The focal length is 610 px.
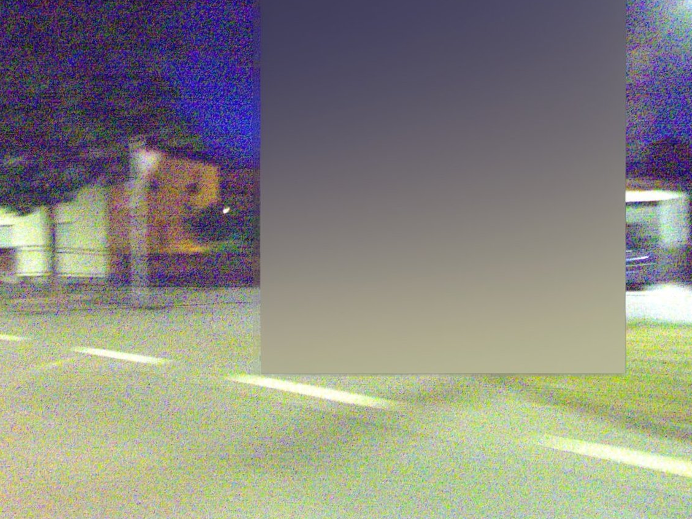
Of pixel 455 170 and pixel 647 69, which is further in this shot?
pixel 455 170

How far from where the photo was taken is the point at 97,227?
26.3 m

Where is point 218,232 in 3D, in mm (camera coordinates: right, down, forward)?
(-4442, -904, 20927)

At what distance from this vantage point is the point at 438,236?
50.2ft

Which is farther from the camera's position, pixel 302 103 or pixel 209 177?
pixel 209 177

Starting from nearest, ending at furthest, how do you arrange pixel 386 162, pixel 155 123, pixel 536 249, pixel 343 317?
1. pixel 343 317
2. pixel 155 123
3. pixel 536 249
4. pixel 386 162

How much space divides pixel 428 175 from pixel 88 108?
10075mm

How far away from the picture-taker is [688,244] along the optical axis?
16.1 meters

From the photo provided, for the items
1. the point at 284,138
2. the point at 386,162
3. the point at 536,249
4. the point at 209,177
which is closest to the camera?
the point at 536,249

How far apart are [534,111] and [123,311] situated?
40.9ft

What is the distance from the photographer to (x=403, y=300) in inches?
500

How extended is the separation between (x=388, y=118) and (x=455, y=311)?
9839 mm

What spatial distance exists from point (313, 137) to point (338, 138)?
0.94 metres

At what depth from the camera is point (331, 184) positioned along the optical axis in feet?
66.0

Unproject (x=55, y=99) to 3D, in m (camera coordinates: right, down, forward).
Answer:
(-6.74, -3.60, 13.33)

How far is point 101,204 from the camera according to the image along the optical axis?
26135 millimetres

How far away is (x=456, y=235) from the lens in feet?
49.0

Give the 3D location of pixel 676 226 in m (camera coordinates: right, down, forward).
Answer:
(8.68, -0.89, 17.43)

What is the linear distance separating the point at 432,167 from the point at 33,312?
39.3ft

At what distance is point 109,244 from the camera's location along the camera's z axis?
26.4 m

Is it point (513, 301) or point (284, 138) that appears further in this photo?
point (284, 138)

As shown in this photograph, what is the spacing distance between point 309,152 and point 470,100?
534 cm

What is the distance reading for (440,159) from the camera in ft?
61.9
